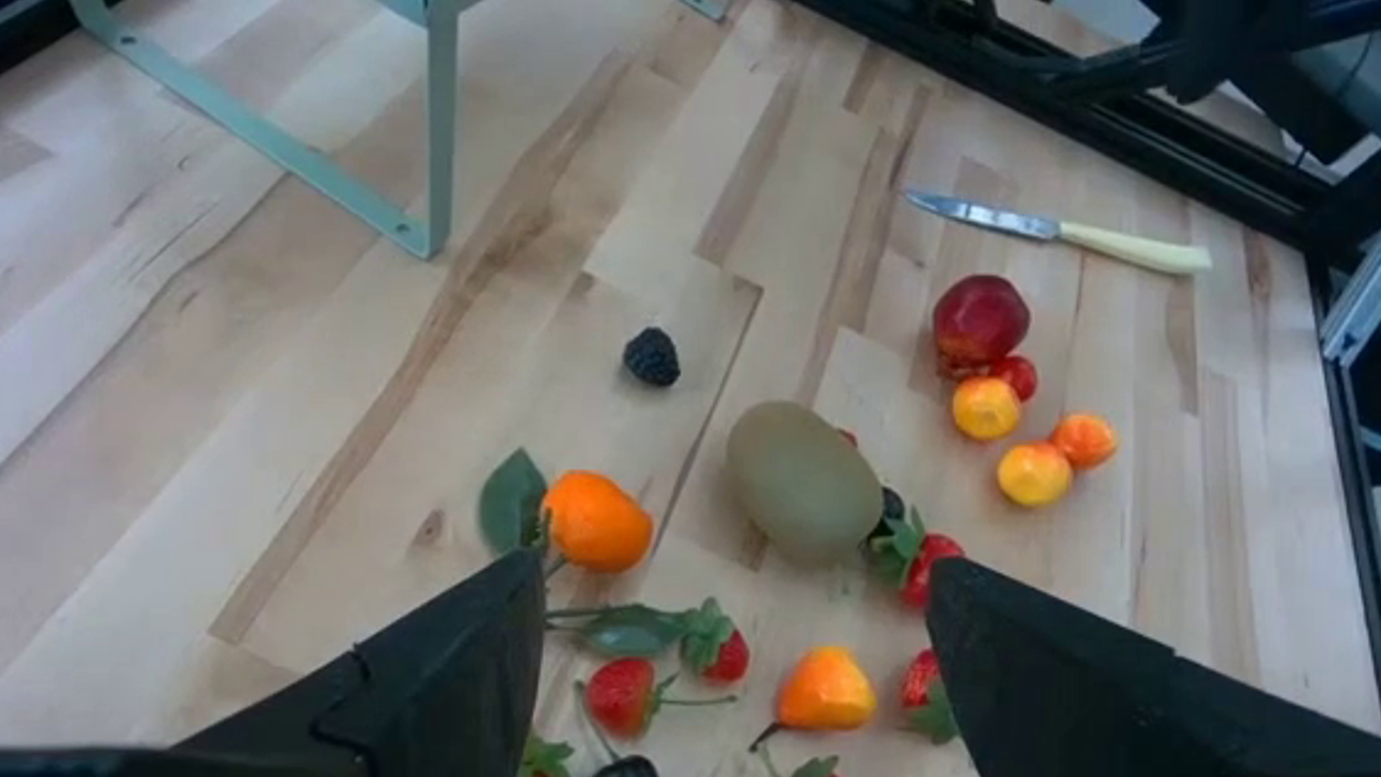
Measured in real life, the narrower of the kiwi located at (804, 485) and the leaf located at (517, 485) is the leaf.
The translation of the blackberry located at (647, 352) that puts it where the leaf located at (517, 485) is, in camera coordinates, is 5.1 cm left, 5.8 cm down and 3.6 cm back.
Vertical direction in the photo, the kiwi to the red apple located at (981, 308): up.
